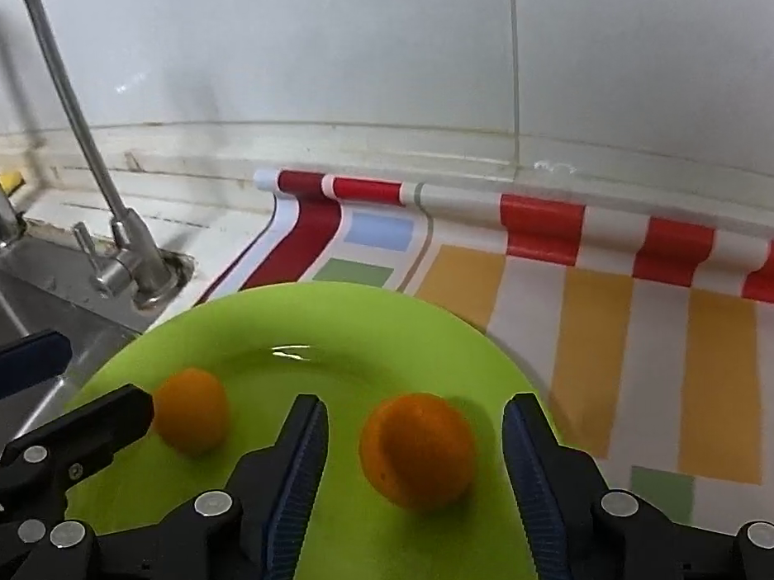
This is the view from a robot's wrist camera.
Question: If you nudge a selection box from the larger orange at column 418, row 450 to the small orange at column 193, row 409 on this image using arrow keys, do you press left or right?
Answer: left

Question: Does moving the small orange at column 193, row 409 to the image centre require decreasing its x-coordinate?
Answer: no

